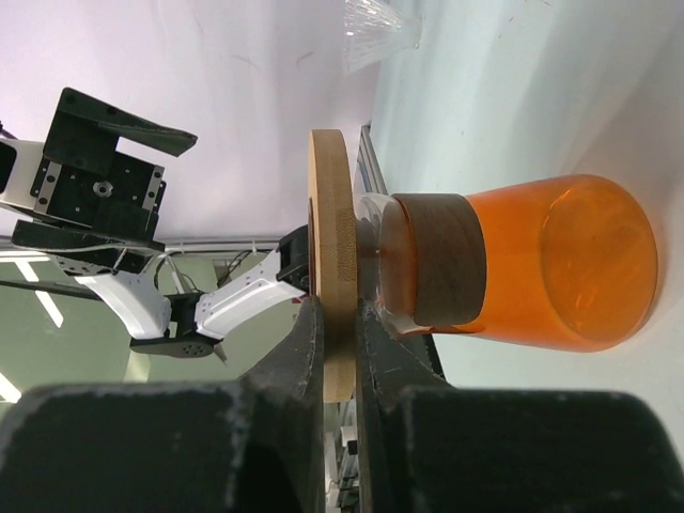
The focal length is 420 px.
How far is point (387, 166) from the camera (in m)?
0.624
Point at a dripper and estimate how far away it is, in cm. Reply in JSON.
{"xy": [374, 27], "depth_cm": 47.1}
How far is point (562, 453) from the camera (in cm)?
3.1
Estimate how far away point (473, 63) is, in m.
0.341
